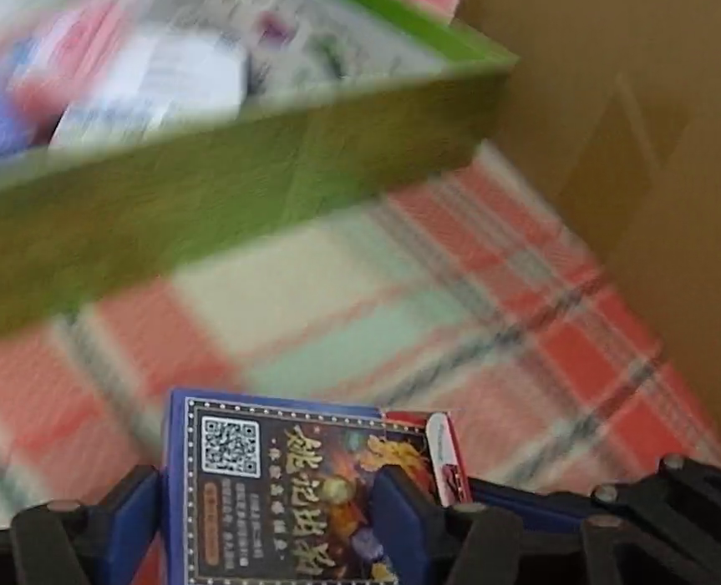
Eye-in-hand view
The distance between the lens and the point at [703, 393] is 0.26 m.
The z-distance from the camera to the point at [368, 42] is 0.32 m.
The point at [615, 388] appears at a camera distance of 0.25 m.
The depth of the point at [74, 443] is 0.16 m.
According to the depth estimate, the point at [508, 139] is 0.35 m from the camera.
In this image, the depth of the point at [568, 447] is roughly 0.21 m.
